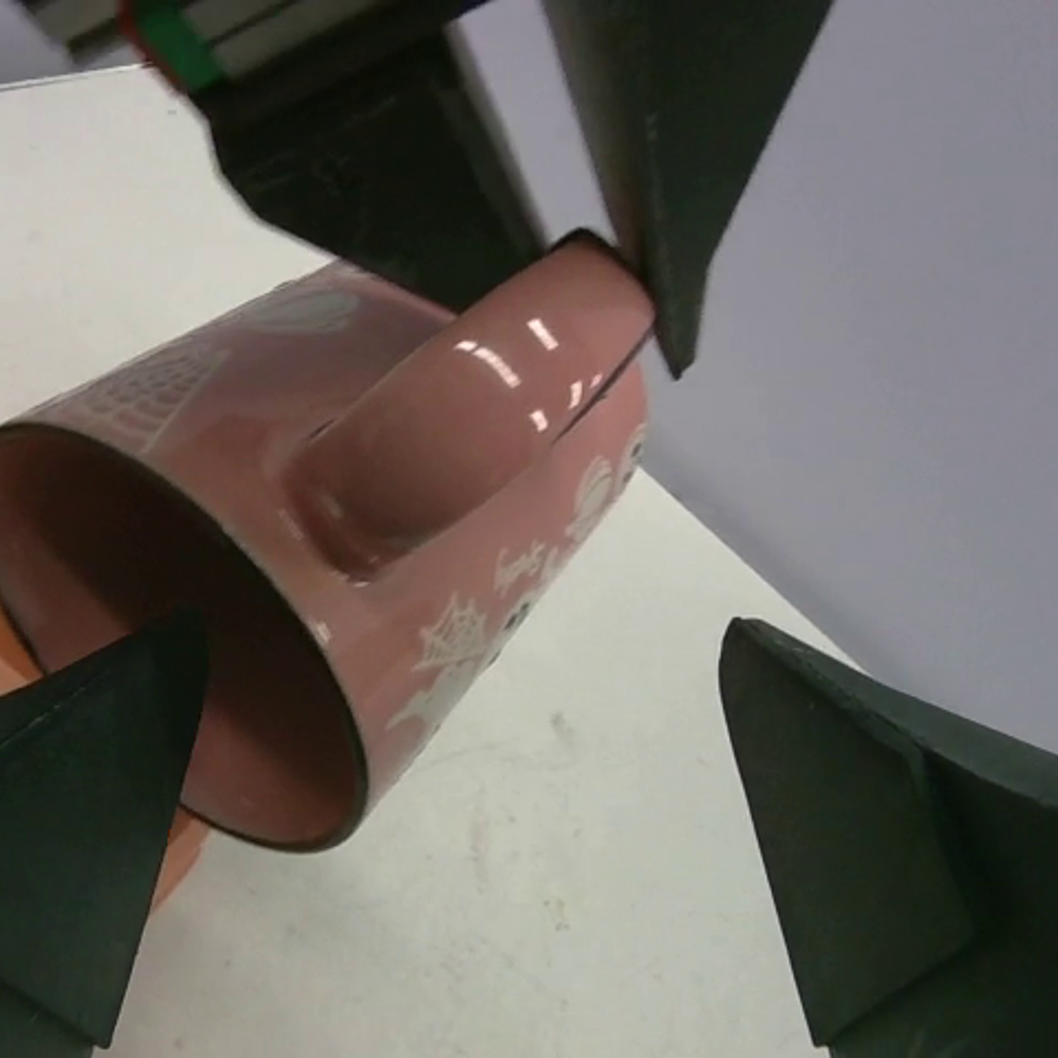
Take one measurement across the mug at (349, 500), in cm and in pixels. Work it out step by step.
Real size ~ 7.6 cm
Endpoints: (250, 301), (452, 706)
Size in the image = sqrt((452 - 250)**2 + (706 - 301)**2) = 453 px
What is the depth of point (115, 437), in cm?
11.8
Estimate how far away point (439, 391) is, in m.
0.097
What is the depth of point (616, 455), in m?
0.183
